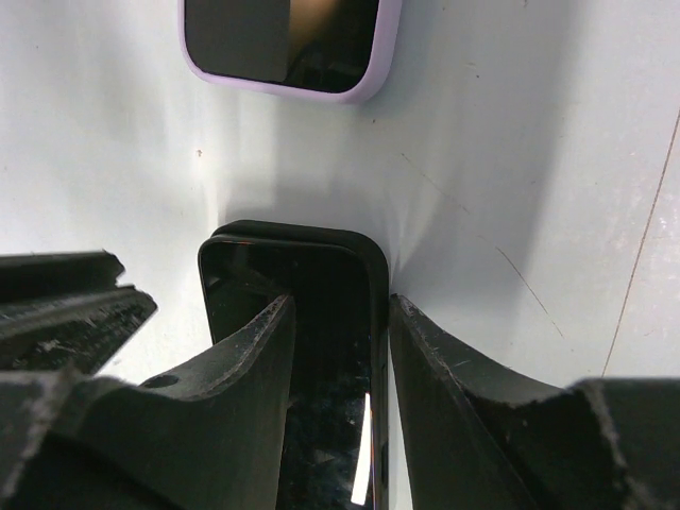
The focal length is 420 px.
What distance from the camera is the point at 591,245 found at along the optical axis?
0.394 feet

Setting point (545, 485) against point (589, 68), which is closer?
point (545, 485)

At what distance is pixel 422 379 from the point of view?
87 mm

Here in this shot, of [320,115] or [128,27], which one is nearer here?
[320,115]

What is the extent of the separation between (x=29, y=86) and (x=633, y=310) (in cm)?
27.2

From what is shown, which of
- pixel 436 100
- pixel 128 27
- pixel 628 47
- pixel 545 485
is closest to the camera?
pixel 545 485

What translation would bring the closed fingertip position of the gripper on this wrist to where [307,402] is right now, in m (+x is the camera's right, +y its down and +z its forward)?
(-0.012, 0.046, 0.021)

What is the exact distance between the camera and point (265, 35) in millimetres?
131

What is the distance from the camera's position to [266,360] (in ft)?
0.313

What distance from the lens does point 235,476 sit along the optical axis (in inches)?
2.83

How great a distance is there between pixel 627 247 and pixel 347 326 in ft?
0.300

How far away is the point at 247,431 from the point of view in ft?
0.254

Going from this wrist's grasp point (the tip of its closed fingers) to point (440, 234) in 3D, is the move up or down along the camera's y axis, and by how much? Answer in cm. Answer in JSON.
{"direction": "up", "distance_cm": 2.2}

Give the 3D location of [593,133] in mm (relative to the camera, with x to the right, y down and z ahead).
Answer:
(70, -32, 112)

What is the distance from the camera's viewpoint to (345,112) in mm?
140

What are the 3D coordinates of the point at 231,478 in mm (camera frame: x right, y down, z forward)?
(-19, 39, 70)

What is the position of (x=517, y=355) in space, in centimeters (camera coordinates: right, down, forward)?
(6.0, 3.5, 13.8)

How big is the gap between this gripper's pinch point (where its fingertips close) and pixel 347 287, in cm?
0.6

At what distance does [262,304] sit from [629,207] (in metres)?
0.127

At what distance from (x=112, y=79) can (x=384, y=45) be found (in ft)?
0.422

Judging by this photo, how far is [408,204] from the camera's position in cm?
14.0

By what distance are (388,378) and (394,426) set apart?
0.023 meters

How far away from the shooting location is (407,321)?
11.3 centimetres

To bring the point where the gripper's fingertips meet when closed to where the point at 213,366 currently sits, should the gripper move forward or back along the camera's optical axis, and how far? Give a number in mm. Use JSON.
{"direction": "back", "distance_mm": 66}

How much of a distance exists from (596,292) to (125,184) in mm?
197

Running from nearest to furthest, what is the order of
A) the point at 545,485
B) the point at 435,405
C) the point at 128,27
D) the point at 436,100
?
the point at 545,485 → the point at 435,405 → the point at 436,100 → the point at 128,27

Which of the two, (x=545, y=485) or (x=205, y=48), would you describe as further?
(x=205, y=48)
